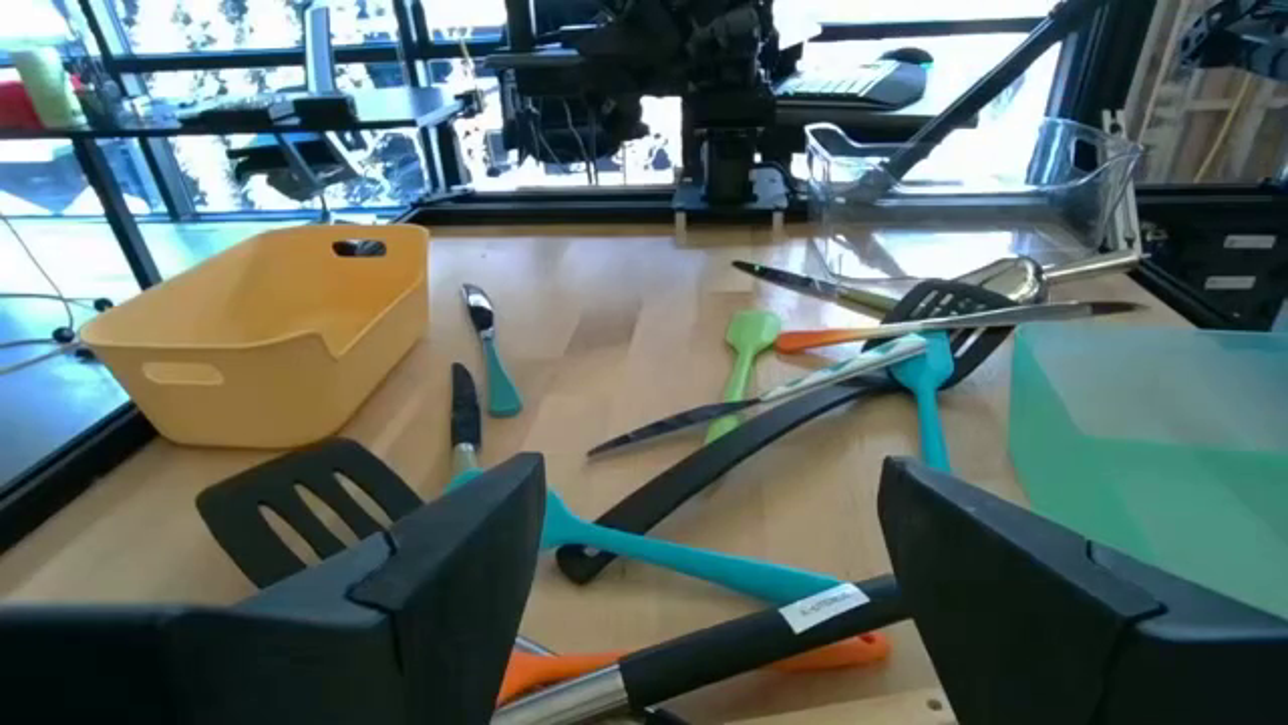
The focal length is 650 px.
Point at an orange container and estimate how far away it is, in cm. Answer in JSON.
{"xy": [252, 349], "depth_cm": 34.7}
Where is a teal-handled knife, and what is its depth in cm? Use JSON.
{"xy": [504, 391], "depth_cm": 43.4}
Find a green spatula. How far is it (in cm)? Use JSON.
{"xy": [753, 325], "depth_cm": 49.8}
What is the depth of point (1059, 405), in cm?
31.0
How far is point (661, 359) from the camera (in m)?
0.468
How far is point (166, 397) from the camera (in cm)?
37.5
